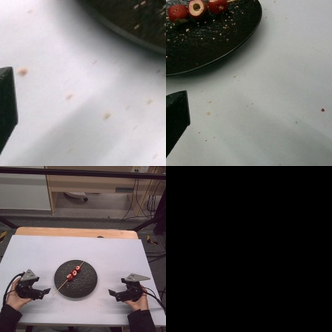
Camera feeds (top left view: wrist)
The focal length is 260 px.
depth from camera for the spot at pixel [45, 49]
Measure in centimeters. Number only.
16.8

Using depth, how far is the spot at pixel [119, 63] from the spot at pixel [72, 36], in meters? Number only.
0.036

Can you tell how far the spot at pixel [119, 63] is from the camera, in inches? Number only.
6.5

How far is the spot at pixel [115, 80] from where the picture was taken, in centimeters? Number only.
16.0

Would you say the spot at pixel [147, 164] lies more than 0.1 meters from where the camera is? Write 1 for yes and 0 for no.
1

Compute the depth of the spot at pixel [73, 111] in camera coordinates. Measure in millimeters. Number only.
150

